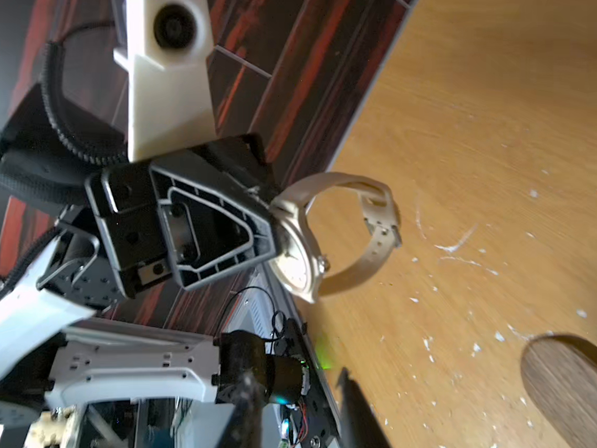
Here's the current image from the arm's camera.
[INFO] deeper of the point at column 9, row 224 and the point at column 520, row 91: the point at column 9, row 224
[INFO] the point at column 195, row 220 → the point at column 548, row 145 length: 343 mm
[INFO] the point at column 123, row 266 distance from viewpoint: 170 mm
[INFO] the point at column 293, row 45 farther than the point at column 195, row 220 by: 456 mm
